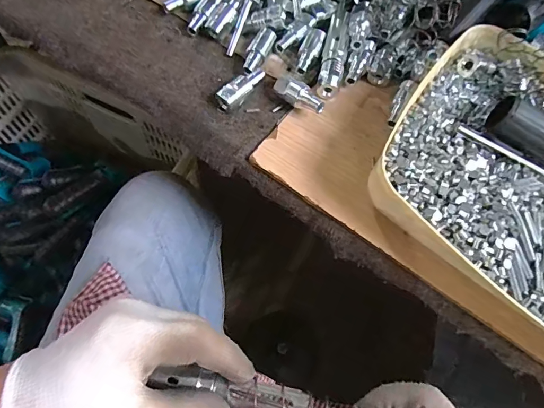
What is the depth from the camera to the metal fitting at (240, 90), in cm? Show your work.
Edges: (219, 108), (262, 69)
Actual size parallel to the image plane ≈ 5.4 cm
Size in the image = √((262 - 219)² + (108 - 69)²) = 58 px
Focal length ≈ 390 px
Distance = focal length · actual size / size in the image = 390 · 5.4 / 58 = 36.3 cm
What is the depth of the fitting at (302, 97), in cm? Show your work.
Edges: (277, 79), (321, 112)
Actual size parallel to the image plane ≈ 5.2 cm
Size in the image = √((321 - 277)² + (112 - 79)²) = 55 px
Distance = focal length · actual size / size in the image = 390 · 5.2 / 55 = 36.9 cm
